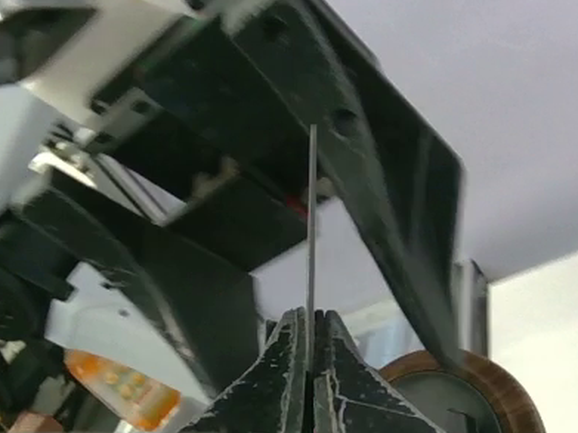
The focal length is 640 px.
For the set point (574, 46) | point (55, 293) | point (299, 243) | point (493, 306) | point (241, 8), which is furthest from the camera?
point (493, 306)

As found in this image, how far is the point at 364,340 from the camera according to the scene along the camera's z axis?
0.740 m

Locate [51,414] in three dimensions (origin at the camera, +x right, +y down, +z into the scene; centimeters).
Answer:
(-113.8, 95.3, 306.4)

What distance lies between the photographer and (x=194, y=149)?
240 millimetres

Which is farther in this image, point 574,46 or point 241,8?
point 574,46

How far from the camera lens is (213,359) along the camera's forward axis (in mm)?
231

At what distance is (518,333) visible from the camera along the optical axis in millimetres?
592

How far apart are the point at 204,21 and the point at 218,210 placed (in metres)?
0.078

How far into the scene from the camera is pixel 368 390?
0.093m

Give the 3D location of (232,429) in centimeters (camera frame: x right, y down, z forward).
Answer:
(-0.7, 2.7, 7.9)

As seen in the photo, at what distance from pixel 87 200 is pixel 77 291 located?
0.699 ft

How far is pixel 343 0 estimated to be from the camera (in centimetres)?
60.6

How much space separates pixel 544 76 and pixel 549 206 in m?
0.148

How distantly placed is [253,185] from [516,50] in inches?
17.43

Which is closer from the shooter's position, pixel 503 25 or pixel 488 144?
pixel 503 25

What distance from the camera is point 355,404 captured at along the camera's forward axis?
0.288ft

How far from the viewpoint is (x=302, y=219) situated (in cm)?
25.2

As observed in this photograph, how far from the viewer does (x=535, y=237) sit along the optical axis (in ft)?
2.296

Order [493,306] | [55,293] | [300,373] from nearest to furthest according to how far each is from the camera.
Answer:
1. [300,373]
2. [55,293]
3. [493,306]

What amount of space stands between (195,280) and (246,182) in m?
0.043

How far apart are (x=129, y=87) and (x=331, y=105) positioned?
74 mm

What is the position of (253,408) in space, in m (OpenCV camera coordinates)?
(-0.005, 0.027, 0.087)

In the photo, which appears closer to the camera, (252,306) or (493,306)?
(252,306)
